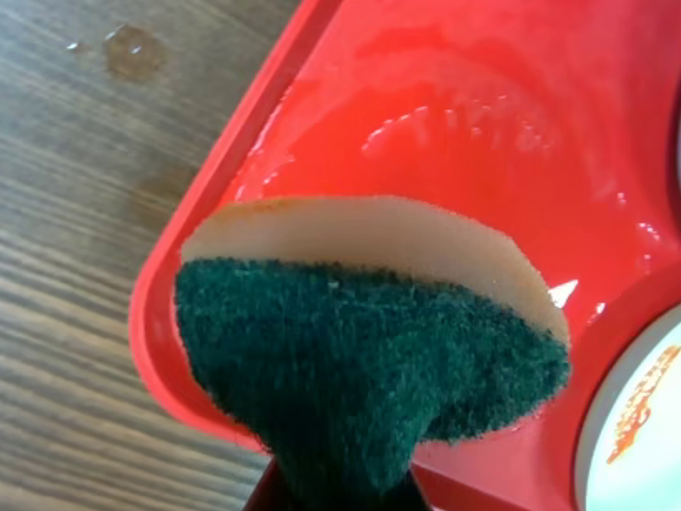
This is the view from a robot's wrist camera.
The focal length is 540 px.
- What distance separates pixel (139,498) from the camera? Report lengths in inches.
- around 8.6 in
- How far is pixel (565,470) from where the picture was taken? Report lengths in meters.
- around 0.293 m
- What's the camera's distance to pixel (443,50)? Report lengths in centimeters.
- around 21.1 cm
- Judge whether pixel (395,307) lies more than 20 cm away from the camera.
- no
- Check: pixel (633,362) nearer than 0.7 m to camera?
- yes
